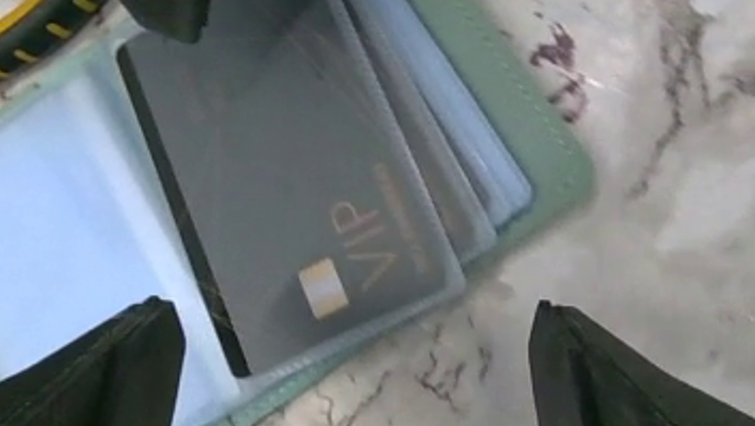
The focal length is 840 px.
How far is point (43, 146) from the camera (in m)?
0.212
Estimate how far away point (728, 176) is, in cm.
17.5
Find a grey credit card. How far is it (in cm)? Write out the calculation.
Location: (306, 219)
Edges: (171, 204), (386, 107)
Span in the image = sqrt((386 - 171)^2 + (204 - 107)^2) = 236 px
True span: about 5.4 cm
Distance = focal length * true span / span in the image = 840 * 5.4 / 236 = 19.2 cm
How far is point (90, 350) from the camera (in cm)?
11.5
